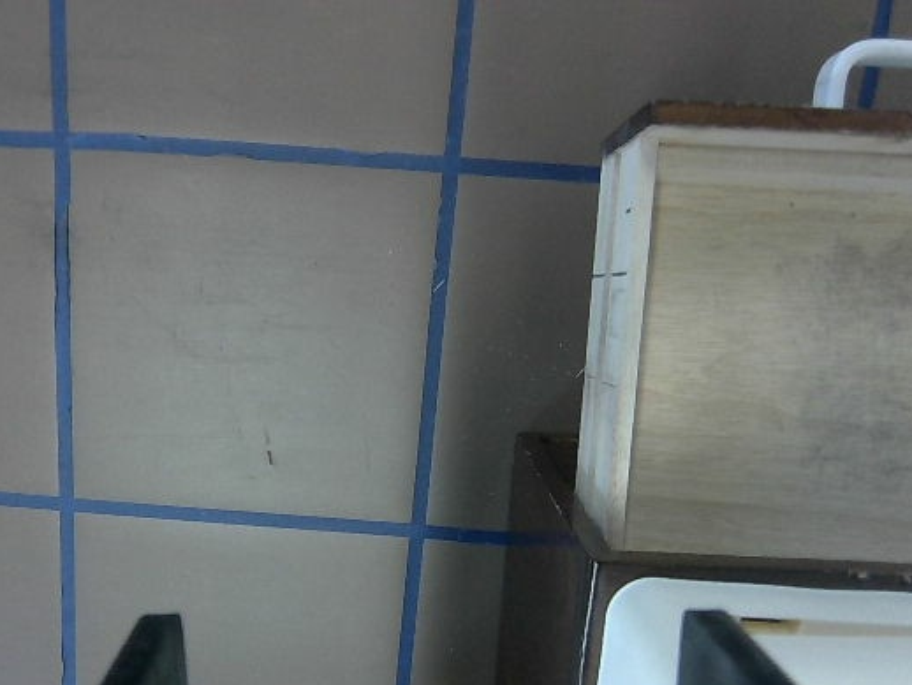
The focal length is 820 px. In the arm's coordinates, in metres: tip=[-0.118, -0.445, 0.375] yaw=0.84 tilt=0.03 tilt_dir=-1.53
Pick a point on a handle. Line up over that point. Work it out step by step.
Handle: at (877, 51)
Spot straight below the gripper: (415, 349)
Gap right in the image ~ 0.193 m
Gap up in the image ~ 0.143 m
Image right, in the arm's axes = (cos(yaw), sin(yaw)) = (cos(0.84), sin(0.84)) = (0.667, 0.745)
Image up, in the arm's axes = (-sin(yaw), cos(yaw)) = (-0.745, 0.667)
Move = gap right * image right + gap up * image up = 0.193 * (0.667, 0.745) + 0.143 * (-0.745, 0.667) = (0.022, 0.239) m
New position = tip + move = (-0.118, -0.445) + (0.022, 0.239) = (-0.096, -0.206) m
Length of the move = sqrt(0.022**2 + 0.239**2) = 0.240 m
Already lined up (within 0.02 m)? 0.240 >= 0.02, so no
